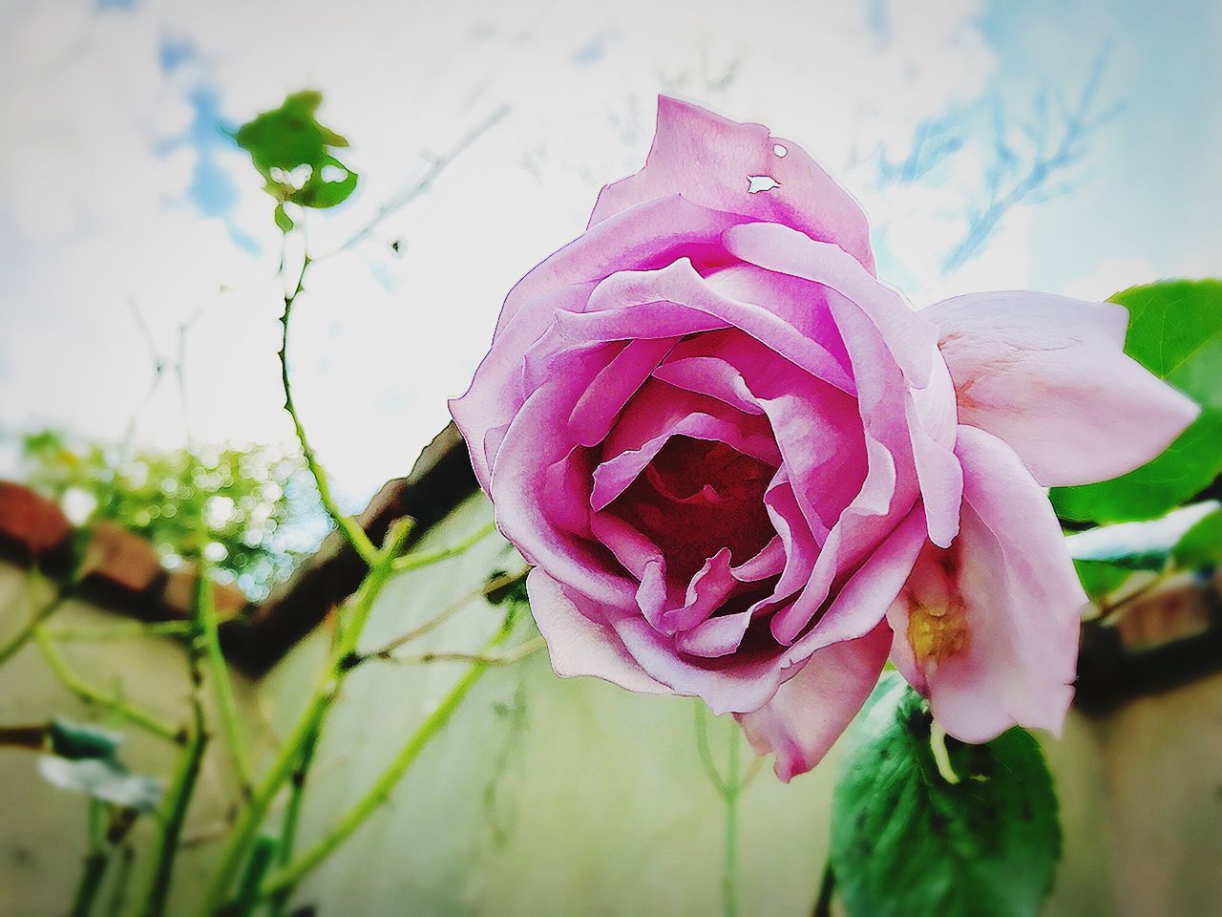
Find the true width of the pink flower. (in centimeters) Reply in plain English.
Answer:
Probably around 9.4 centimetres.
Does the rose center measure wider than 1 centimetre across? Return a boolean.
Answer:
true
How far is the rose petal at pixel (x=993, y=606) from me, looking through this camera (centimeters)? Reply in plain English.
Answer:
About 12.4 centimetres from the camera.
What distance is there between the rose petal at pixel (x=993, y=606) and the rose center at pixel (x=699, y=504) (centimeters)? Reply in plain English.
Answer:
~4.7 centimetres
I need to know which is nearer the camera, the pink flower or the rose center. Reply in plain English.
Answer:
The pink flower is nearer the lens.
